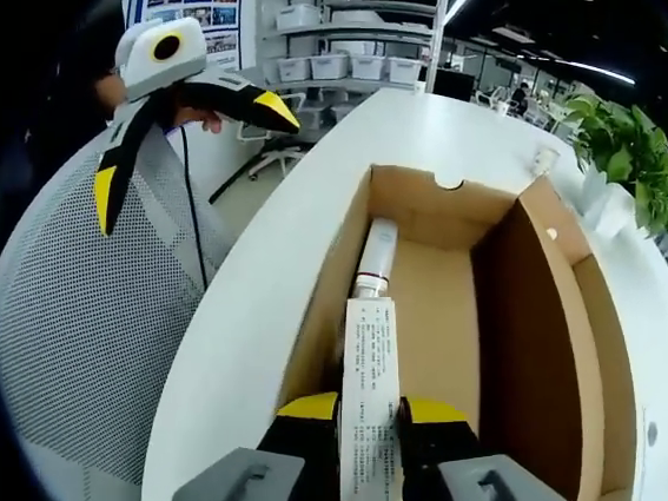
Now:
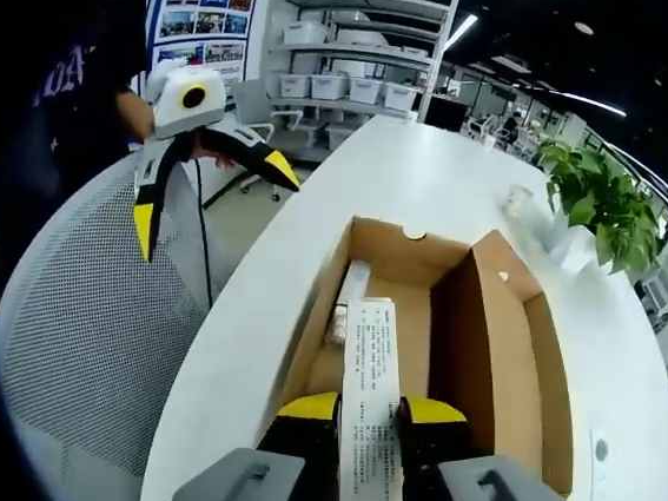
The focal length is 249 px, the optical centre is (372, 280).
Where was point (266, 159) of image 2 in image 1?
[256, 100]
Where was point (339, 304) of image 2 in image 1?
[362, 273]
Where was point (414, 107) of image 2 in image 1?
[420, 79]
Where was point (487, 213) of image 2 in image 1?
[516, 173]
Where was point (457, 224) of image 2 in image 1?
[486, 184]
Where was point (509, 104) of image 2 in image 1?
[515, 76]
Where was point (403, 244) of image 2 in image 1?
[436, 196]
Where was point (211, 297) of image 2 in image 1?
[206, 279]
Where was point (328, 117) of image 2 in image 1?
[332, 99]
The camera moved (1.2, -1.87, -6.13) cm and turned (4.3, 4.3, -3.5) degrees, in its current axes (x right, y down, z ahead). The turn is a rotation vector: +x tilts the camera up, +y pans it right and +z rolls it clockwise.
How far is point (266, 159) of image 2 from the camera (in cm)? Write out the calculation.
In image 1: (256, 100)
Lens distortion: too large to triangulate
Depth by eye ≈ 20.7 cm
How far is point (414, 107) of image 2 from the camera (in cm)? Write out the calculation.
In image 1: (420, 79)
Lens distortion: too large to triangulate
Depth by eye ≈ 178.3 cm
